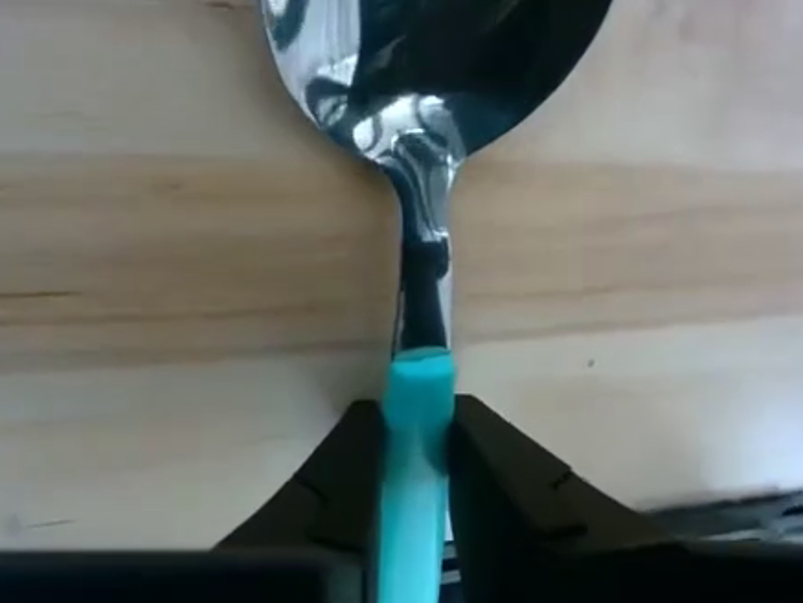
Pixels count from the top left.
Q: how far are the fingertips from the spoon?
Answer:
Around 6.3 cm to the spoon.
